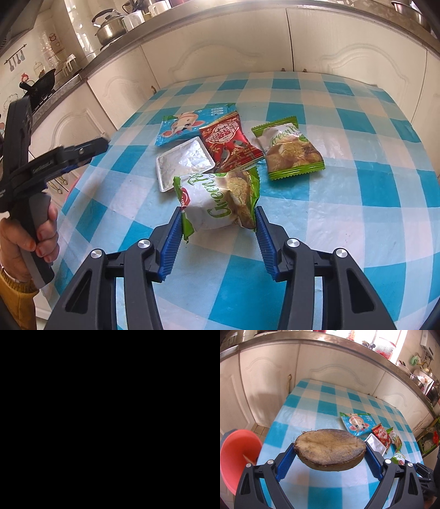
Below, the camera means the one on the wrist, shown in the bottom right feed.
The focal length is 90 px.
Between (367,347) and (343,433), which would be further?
(367,347)

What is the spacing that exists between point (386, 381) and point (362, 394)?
0.504ft

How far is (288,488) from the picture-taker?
0.303 feet

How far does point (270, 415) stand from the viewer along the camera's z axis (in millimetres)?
543

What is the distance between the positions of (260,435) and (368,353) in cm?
96.3

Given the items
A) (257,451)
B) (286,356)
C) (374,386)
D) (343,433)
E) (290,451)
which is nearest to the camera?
(290,451)

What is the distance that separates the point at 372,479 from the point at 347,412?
0.194m

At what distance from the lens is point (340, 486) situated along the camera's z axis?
0.117m

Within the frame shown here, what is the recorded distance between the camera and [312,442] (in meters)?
0.102

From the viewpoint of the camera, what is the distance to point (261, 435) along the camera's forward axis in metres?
0.622

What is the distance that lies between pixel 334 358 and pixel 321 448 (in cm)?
35.1

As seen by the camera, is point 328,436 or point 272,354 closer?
point 328,436

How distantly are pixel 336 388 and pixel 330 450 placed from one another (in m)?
0.309

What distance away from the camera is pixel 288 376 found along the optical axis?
1.152 ft

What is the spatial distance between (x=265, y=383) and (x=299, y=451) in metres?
0.480

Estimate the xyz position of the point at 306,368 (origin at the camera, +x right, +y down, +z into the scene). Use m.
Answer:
(-0.100, -0.224, 0.331)

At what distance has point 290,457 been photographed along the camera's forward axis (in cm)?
9.0

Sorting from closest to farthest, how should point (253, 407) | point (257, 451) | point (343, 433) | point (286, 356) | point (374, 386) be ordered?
point (343, 433)
point (257, 451)
point (286, 356)
point (374, 386)
point (253, 407)

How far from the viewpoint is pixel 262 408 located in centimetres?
49.5

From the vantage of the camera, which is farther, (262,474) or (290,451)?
(290,451)

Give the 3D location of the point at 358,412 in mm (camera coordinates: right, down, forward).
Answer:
(94, -24, 281)

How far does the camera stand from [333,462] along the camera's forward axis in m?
0.078

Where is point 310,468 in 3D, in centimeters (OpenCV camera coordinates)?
(-3.2, 8.1, 12.8)
